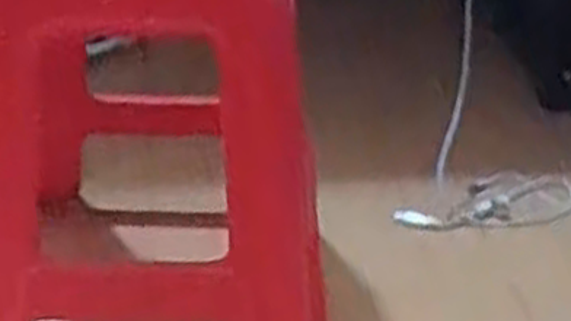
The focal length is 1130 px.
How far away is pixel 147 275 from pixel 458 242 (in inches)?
20.26

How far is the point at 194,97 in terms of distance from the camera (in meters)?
1.33

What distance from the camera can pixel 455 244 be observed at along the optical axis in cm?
147.5

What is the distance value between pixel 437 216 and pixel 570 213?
0.16 metres

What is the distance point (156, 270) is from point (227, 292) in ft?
0.27

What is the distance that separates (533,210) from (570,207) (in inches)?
1.75

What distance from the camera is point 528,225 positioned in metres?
1.47

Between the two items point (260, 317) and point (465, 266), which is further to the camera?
point (465, 266)

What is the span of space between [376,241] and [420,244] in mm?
56

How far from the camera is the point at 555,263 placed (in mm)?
1446

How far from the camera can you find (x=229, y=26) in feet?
4.02

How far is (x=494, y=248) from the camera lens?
1.47 metres

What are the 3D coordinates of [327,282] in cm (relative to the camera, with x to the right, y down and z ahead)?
(4.4, 13.1, 123.6)

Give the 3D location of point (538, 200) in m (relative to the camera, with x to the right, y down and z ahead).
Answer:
(0.317, 0.051, 1.488)

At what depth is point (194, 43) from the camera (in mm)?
1216

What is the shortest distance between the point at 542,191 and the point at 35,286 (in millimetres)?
708

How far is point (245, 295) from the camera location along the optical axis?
45.09 inches

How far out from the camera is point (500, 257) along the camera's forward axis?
1.46 m

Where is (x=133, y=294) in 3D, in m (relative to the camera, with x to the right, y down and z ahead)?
(-0.150, 0.132, 1.110)
